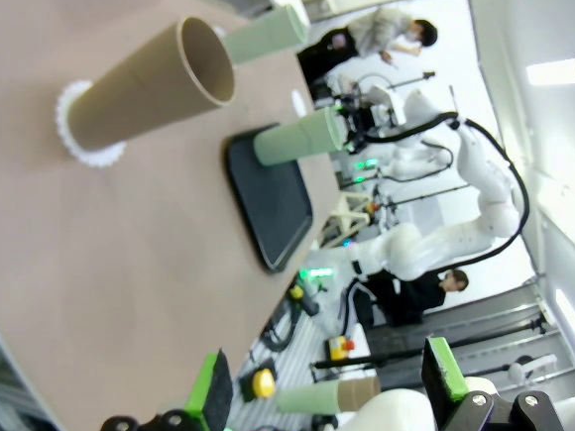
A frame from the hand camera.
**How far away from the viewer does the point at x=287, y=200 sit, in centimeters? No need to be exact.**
80 centimeters

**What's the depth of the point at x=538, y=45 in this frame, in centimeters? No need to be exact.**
246 centimeters

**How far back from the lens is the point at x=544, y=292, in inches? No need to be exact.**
146 inches

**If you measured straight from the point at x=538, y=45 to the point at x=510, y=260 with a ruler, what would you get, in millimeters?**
2512 millimeters

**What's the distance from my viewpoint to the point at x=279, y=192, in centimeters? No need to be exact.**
77 centimeters

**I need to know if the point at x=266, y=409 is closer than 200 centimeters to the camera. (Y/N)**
Y

